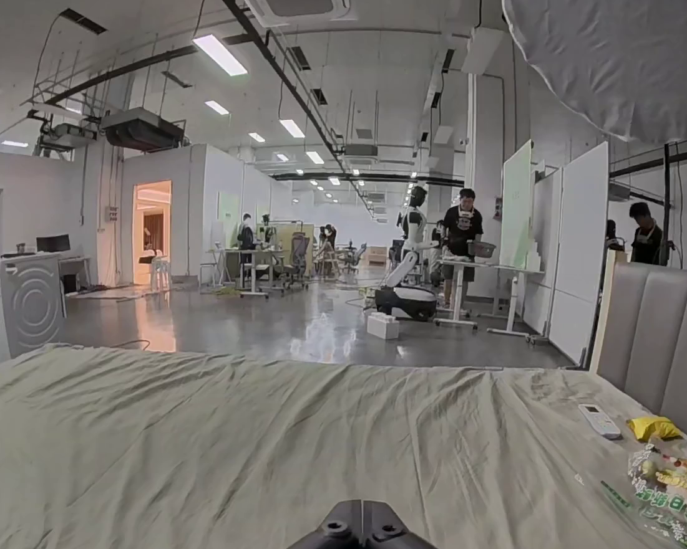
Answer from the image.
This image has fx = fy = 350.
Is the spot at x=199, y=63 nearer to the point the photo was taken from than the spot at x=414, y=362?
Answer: No
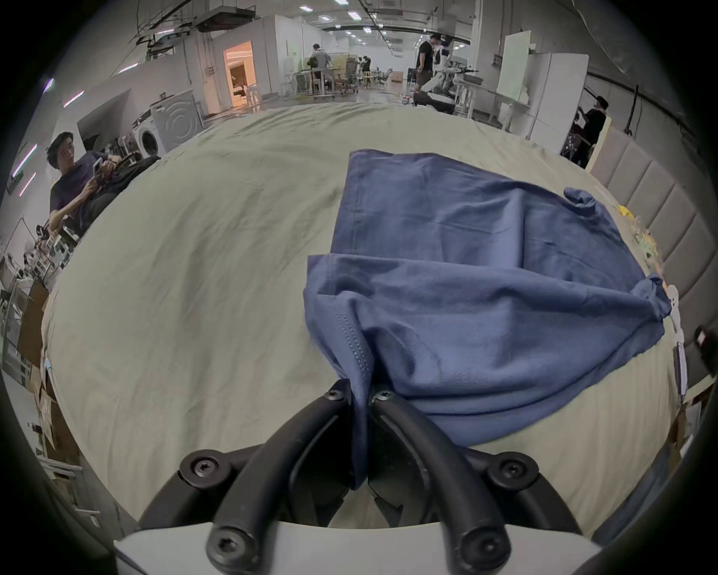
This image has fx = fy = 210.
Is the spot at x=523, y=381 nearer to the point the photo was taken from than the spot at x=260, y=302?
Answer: Yes
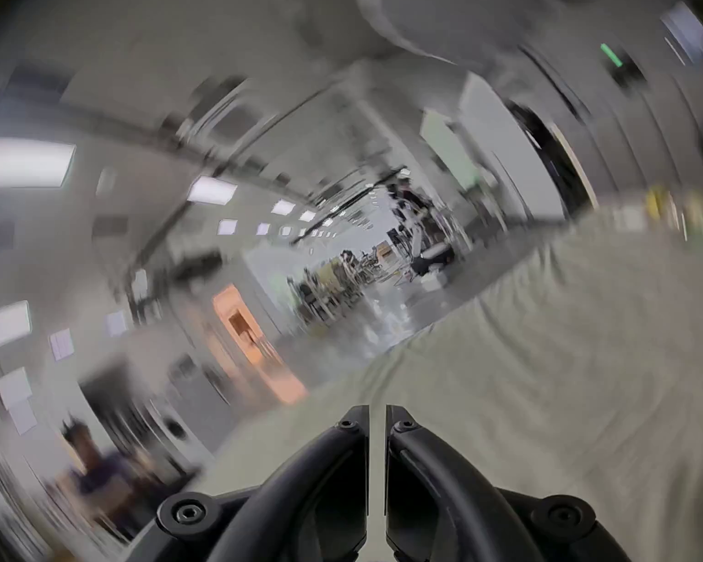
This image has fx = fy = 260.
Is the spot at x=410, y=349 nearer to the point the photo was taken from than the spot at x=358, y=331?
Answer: Yes
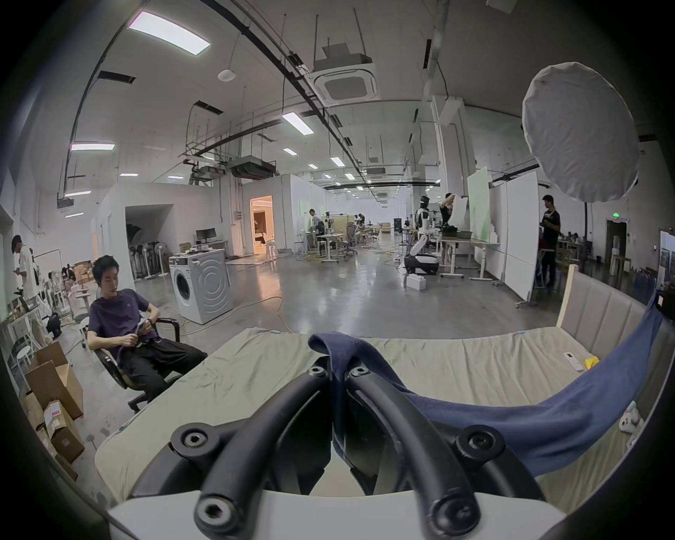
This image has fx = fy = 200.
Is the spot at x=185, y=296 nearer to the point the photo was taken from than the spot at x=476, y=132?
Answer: Yes
